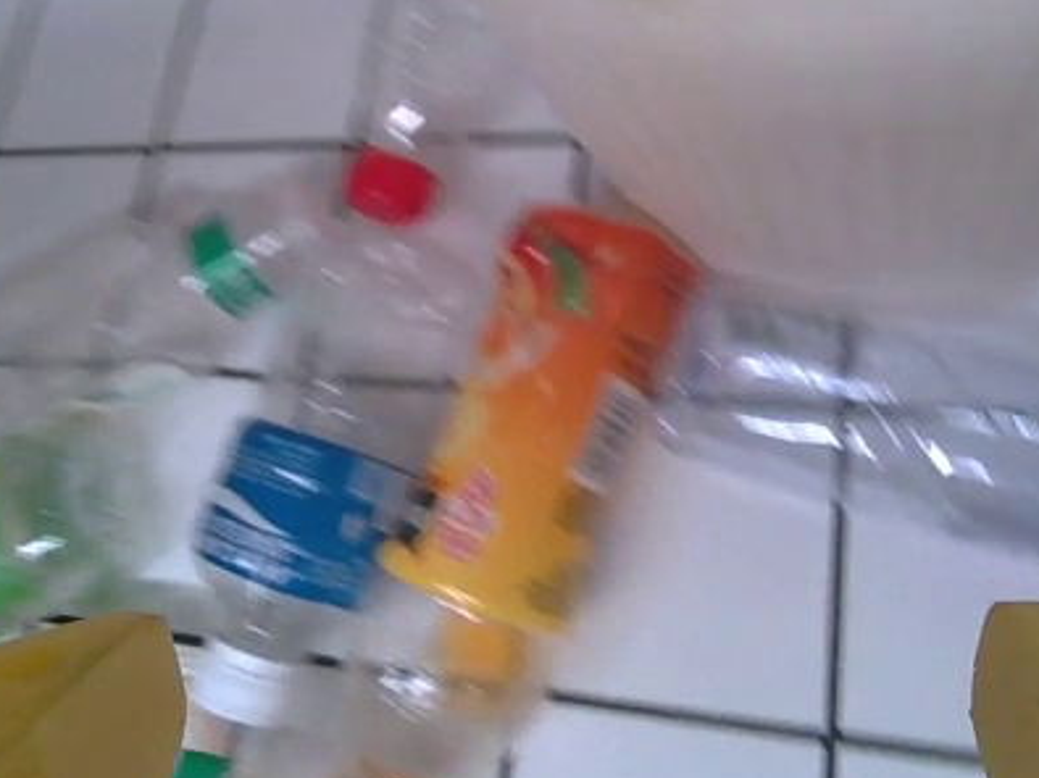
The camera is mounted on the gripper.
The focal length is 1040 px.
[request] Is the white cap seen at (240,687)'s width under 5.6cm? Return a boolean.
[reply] true
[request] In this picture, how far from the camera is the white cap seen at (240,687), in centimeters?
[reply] roughly 31.8cm
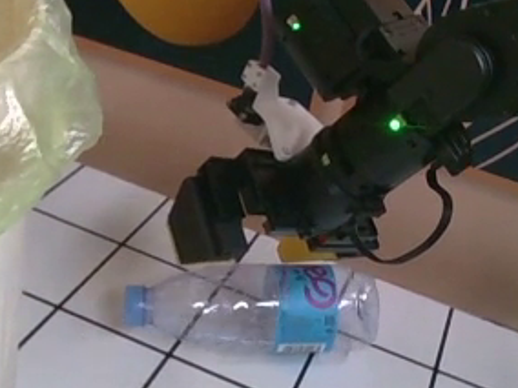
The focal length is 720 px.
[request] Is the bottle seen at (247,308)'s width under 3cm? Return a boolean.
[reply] false
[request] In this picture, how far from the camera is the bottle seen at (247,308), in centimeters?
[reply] roughly 57.5cm
